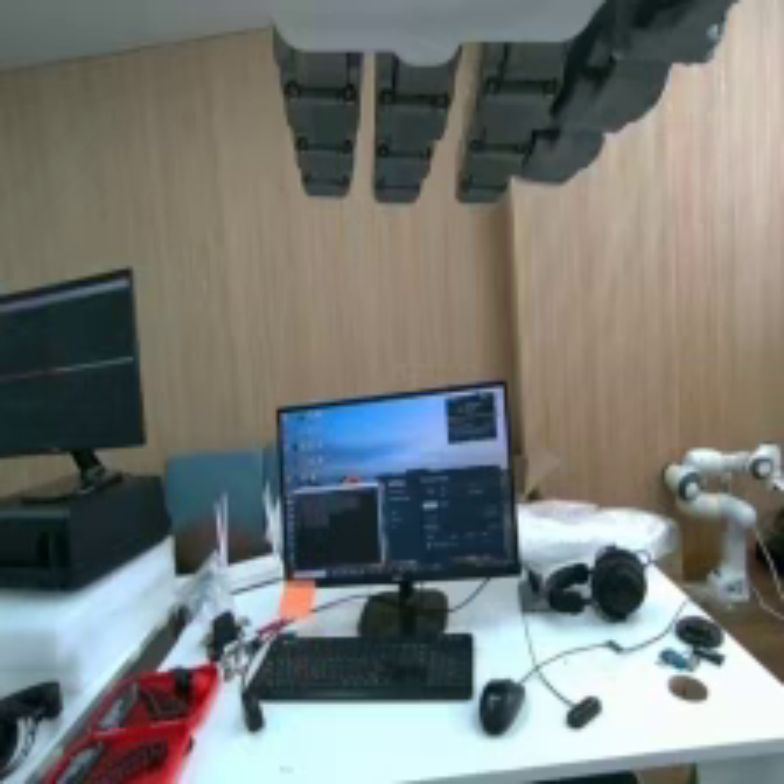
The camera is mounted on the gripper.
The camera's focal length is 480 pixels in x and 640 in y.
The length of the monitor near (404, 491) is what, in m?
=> That's around 0.537 m.
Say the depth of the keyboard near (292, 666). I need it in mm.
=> Its depth is about 983 mm.
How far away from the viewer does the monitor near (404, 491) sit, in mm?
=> Depth: 1098 mm.
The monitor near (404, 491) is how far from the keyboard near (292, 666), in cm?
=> They're about 36.3 cm apart.
